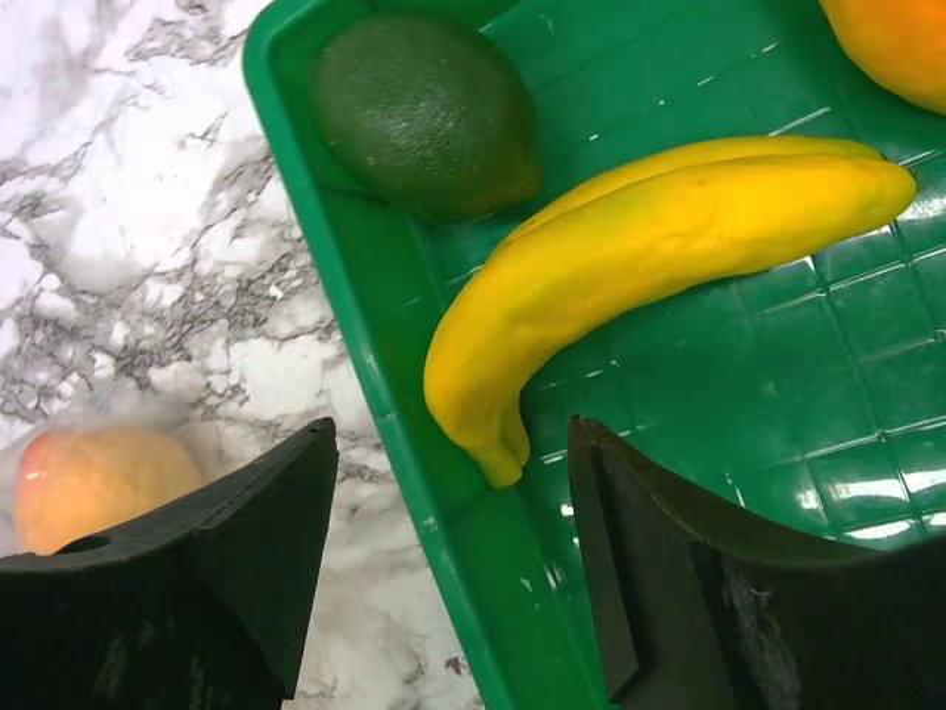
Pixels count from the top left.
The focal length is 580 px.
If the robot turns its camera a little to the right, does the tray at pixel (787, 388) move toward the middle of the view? yes
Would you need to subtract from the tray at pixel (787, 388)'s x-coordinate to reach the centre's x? yes
